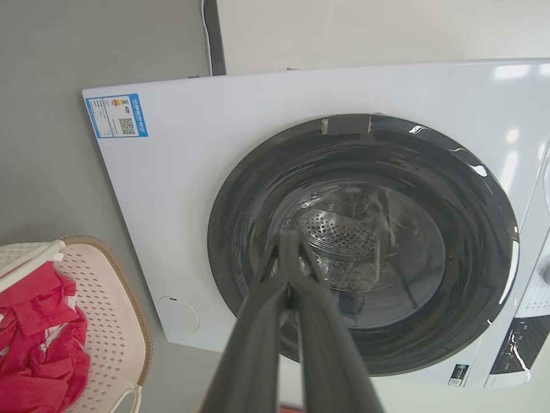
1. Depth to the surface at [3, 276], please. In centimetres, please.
26.5
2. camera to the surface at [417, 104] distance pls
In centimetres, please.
35.4
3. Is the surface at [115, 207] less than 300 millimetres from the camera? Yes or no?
no
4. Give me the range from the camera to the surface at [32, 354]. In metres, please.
0.365
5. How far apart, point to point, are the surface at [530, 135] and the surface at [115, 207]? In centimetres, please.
68.7
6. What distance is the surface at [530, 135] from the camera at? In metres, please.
0.353
